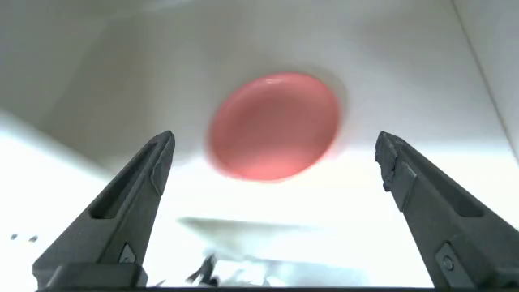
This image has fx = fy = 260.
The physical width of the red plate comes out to 17 cm.
